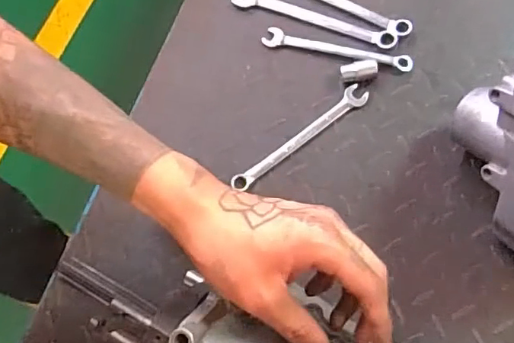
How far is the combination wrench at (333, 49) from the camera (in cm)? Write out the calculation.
Opposite edges: (261, 37), (413, 65)
True size parallel to the image plane ≈ 17.2 cm
Size in pixels = sqrt((413 - 261)^2 + (65 - 37)^2) = 155 px
Focal length ≈ 510 px
Distance from the camera = focal length * true size / size in pixels = 510 * 17.2 / 155 = 56.6 cm
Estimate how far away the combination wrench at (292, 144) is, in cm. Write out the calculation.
Opposite edges: (231, 186), (364, 90)
True size parallel to the image plane ≈ 17.4 cm
Size in pixels = sqrt((364 - 231)^2 + (186 - 90)^2) = 164 px
Distance from the camera = focal length * true size / size in pixels = 510 * 17.4 / 164 = 54.1 cm
